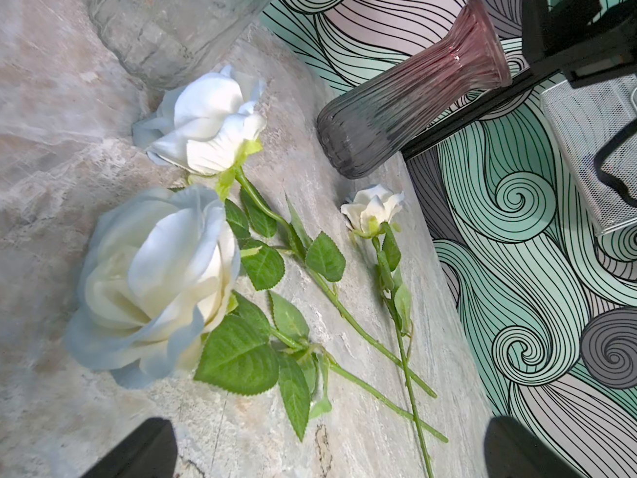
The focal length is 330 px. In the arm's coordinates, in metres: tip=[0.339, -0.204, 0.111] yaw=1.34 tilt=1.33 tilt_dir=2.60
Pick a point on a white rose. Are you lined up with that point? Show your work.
White rose: pixel (164, 256)
Spot straight below the gripper: (145, 474)
Gap right in the picture ≈ -0.044 m (measured parallel to the ground, though from here the point appears right of the landing spot)
Gap up in the picture ≈ 0.057 m
Picture right, in the arm's axes = (cos(yaw), sin(yaw)) = (cos(1.34), sin(1.34)) = (0.229, 0.973)
Picture up, in the arm's axes = (-sin(yaw), cos(yaw)) = (-0.973, 0.229)
Move = gap right × picture right + gap up × picture up = -0.044 × (0.229, 0.973) + 0.057 × (-0.973, 0.229) = (-0.066, -0.030) m
Target = tip + move = (0.339, -0.204) + (-0.066, -0.030) = (0.273, -0.234) m
Length of the move = √((-0.066)² + (-0.030)²) = 0.072 m
Lined up (within 0.02 m)? 0.072 ≥ 0.02, so no
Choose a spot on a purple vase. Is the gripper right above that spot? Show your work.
Purple vase: pixel (376, 117)
Spot straight below the gripper: (145, 474)
Gap right in the picture ≈ 0.118 m
Gap up in the picture ≈ 0.351 m
Picture right, in the arm's axes = (cos(yaw), sin(yaw)) = (cos(1.34), sin(1.34)) = (0.229, 0.973)
Picture up, in the arm's axes = (-sin(yaw), cos(yaw)) = (-0.973, 0.229)
Move = gap right × picture right + gap up × picture up = 0.118 × (0.229, 0.973) + 0.351 × (-0.973, 0.229) = (-0.315, 0.195) m
Target = tip + move = (0.339, -0.204) + (-0.315, 0.195) = (0.024, -0.009) m
Length of the move = √((-0.315)² + 0.195²) = 0.370 m
Lined up (within 0.02 m)? 0.370 ≥ 0.02, so no
